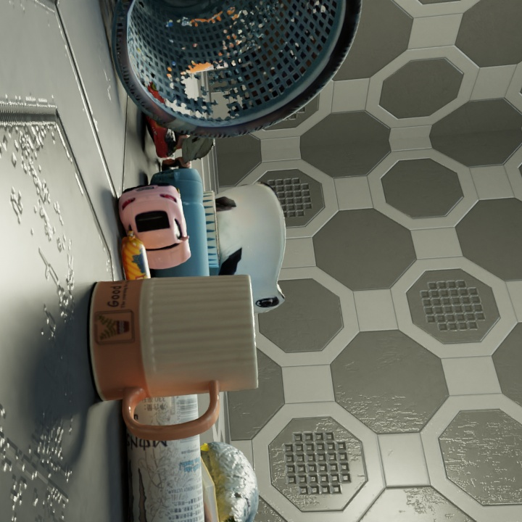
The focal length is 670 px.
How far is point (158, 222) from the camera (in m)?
0.568
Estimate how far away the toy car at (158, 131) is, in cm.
76.8
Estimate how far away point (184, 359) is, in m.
0.407
